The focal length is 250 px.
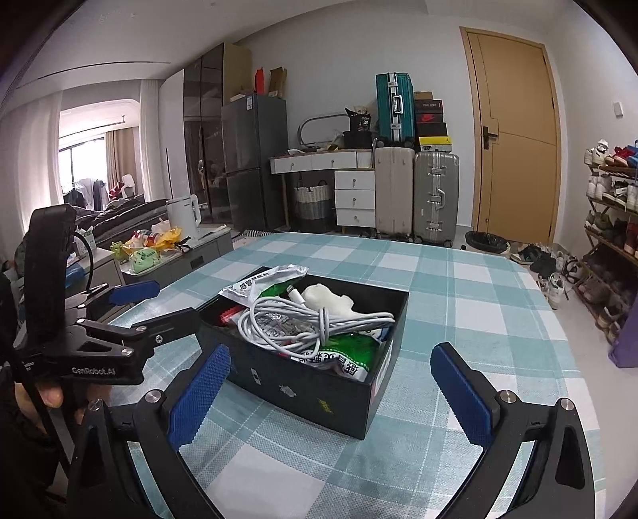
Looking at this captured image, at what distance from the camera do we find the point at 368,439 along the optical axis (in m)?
0.16

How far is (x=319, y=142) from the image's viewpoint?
2.14 metres

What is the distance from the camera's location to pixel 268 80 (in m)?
2.04

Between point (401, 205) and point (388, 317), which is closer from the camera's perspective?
point (388, 317)

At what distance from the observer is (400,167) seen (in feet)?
5.40

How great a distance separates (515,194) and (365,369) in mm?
2383

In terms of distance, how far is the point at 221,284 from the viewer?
16.47 inches

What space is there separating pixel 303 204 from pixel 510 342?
2057 mm

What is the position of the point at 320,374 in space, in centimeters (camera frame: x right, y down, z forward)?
(-0.7, 6.1, 14.4)

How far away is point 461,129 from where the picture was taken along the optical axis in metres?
1.66

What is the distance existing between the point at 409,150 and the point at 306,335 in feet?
5.93

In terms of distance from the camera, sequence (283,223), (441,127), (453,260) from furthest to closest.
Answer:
1. (283,223)
2. (441,127)
3. (453,260)

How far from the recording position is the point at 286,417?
184 mm

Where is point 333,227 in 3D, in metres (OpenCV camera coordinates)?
(0.023, -0.449, 2.205)

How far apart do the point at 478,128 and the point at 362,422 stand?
2380 mm

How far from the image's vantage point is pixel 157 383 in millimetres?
203

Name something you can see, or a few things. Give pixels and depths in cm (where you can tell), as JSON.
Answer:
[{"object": "green packet", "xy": [347, 359], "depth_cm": 17.9}, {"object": "silver printed pouch", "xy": [259, 281], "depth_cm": 21.7}, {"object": "black open box", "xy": [311, 393], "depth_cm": 15.8}, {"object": "checked tablecloth", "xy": [478, 319], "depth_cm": 28.8}, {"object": "coiled white cable", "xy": [302, 323]}, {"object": "white soft toy", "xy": [327, 298], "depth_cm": 22.9}]

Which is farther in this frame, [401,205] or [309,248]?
[401,205]
